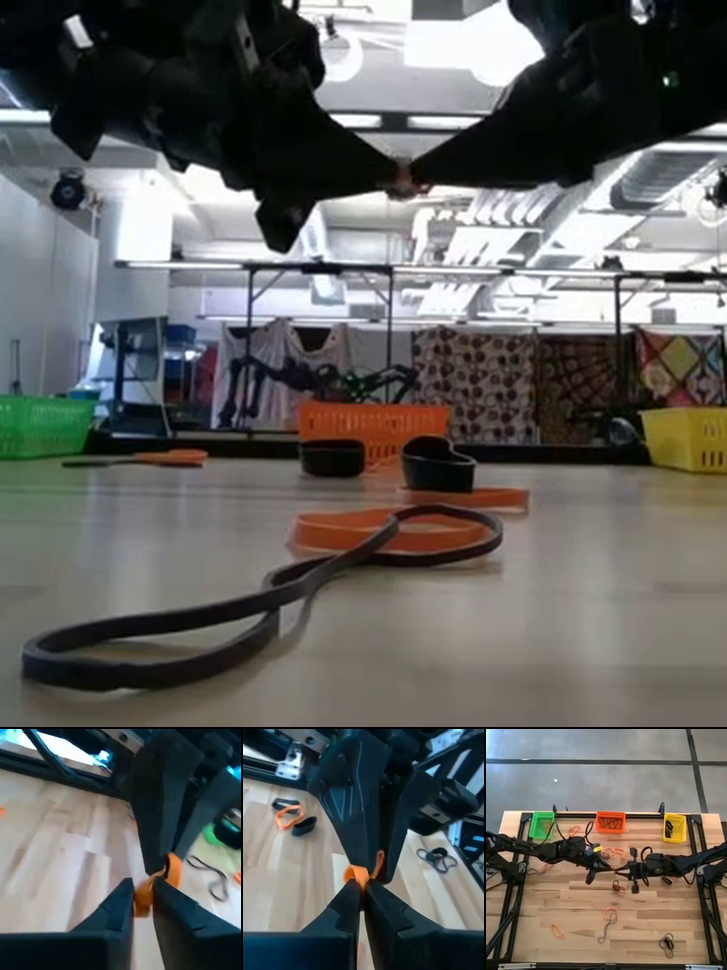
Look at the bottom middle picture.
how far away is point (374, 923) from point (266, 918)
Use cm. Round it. Around 22 centimeters.
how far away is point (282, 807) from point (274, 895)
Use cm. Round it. Around 20 centimeters.
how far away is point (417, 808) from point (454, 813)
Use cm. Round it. Around 6 centimeters.
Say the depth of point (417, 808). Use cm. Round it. 15 centimeters, roughly.
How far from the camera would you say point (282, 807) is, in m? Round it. Around 0.42 meters.
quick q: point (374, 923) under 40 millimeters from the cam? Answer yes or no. no
